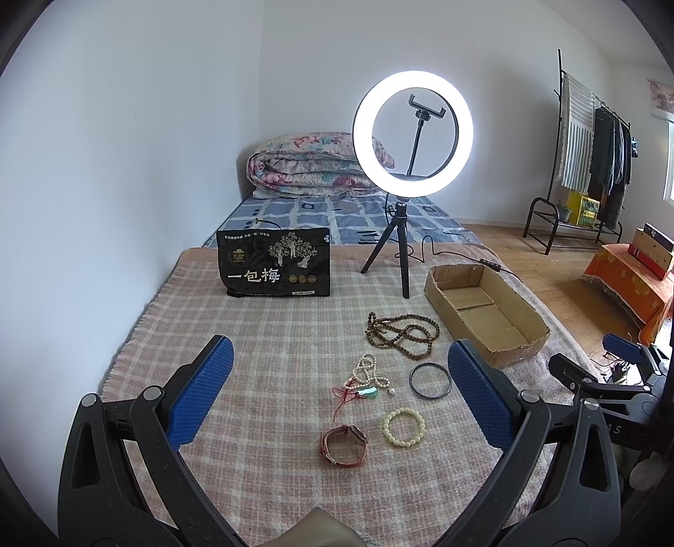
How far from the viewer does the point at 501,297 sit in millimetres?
494

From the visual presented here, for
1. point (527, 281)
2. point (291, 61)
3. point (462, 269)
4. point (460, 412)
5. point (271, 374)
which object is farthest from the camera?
point (291, 61)

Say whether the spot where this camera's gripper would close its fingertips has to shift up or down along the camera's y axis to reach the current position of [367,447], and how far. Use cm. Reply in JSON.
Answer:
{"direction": "down", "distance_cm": 19.9}

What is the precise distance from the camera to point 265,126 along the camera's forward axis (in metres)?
1.518

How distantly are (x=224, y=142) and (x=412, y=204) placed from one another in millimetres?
947

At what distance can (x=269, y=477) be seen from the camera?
227 millimetres

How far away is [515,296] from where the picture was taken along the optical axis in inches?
17.88

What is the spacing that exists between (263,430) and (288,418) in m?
0.041

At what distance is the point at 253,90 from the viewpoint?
1247 millimetres

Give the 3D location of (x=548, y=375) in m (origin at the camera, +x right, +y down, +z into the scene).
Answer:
(0.388, 0.204, 0.326)

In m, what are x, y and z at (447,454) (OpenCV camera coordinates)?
(0.143, 0.247, 0.248)

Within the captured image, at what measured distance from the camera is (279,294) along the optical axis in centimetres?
54.1

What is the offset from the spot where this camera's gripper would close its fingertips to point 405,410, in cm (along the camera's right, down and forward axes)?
(9.5, 16.8, 18.2)

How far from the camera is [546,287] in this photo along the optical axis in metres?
1.149

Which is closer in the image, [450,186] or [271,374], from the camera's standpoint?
[271,374]

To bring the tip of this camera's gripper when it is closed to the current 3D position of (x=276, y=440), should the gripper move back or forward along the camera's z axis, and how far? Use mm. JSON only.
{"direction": "forward", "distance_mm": 144}

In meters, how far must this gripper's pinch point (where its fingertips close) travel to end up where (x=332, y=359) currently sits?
0.300

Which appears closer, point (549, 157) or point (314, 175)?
point (314, 175)

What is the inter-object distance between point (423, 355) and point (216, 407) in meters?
0.337

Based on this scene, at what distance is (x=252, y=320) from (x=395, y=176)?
15.44 inches

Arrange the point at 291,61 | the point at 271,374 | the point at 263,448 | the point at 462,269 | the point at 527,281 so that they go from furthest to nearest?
the point at 291,61 → the point at 527,281 → the point at 462,269 → the point at 271,374 → the point at 263,448

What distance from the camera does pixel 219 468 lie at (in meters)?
0.223

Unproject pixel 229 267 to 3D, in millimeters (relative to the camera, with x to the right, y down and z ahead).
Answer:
(-226, 5, 511)

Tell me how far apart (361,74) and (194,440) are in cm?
191.5

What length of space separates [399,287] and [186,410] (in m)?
0.560

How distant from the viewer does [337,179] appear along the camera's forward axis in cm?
127.8
